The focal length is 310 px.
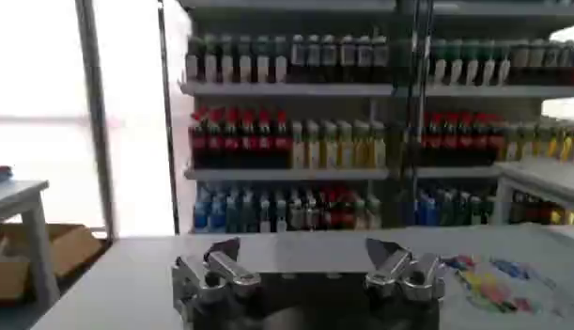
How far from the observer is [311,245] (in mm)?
554

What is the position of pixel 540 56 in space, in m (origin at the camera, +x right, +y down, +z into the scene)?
(1.112, -0.473, 1.355)

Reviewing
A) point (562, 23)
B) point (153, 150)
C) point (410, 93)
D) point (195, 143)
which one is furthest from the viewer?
point (153, 150)

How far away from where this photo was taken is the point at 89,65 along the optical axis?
1783 mm

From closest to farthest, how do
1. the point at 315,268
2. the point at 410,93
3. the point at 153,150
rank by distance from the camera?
the point at 315,268 < the point at 410,93 < the point at 153,150

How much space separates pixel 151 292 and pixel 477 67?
4.957ft

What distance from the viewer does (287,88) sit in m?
1.286

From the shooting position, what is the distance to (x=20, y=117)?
187.4 cm

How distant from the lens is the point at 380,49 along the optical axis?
1320 mm

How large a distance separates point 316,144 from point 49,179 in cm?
176.4

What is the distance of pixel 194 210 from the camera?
4.503ft

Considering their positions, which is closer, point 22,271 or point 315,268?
point 315,268

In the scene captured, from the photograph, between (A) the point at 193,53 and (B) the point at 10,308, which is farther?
(B) the point at 10,308

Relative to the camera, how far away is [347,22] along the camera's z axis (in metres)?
1.487

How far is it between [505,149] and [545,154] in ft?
0.637

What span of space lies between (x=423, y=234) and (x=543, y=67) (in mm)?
1295

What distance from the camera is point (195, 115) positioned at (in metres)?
1.327

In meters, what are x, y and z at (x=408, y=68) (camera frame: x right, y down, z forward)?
(0.470, -0.375, 1.204)

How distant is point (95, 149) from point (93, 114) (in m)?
0.218

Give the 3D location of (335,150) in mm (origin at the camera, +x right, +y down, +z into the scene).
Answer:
(214, -61, 1361)

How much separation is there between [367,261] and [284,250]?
141 millimetres

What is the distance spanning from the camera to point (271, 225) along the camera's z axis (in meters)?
1.423

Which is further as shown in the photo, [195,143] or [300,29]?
[300,29]
